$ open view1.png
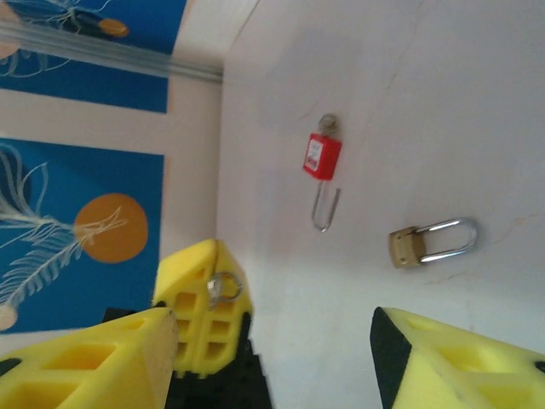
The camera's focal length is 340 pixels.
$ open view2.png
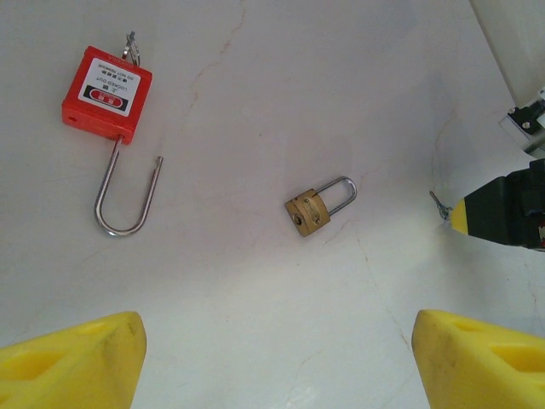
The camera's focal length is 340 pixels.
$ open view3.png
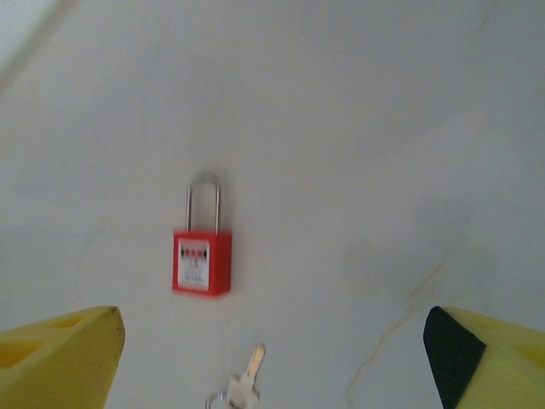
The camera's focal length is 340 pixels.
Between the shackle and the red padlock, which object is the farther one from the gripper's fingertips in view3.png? the shackle
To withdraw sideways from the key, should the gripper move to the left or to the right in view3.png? right
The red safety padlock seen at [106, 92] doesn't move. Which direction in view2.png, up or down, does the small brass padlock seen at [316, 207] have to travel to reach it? up
